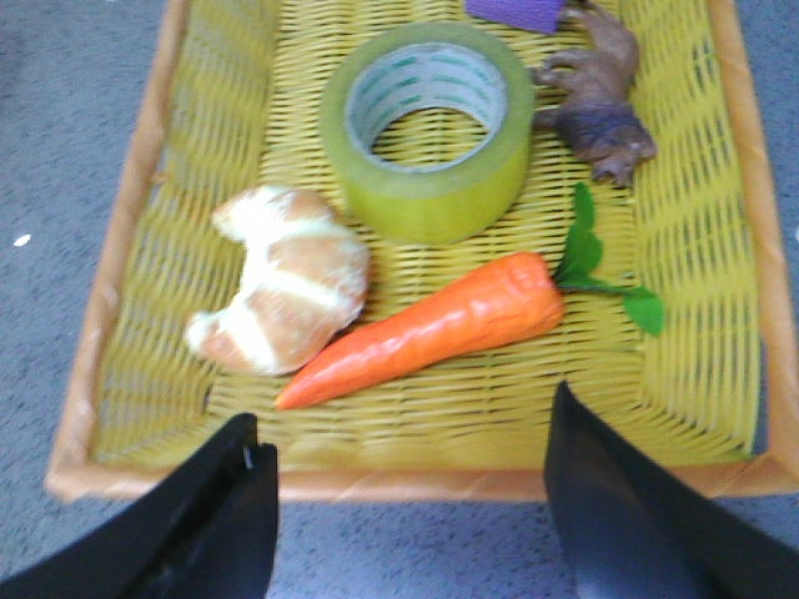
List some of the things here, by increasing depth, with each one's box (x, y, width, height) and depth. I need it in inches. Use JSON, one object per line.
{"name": "orange toy carrot", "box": [276, 252, 288, 157], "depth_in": 11.0}
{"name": "toy croissant", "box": [185, 186, 185, 190], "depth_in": 11.1}
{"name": "brown animal figurine", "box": [532, 1, 125, 186], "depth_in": 12.9}
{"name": "green tape roll", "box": [320, 22, 214, 221], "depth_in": 13.5}
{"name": "yellow wicker basket", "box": [47, 0, 752, 500], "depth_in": 14.5}

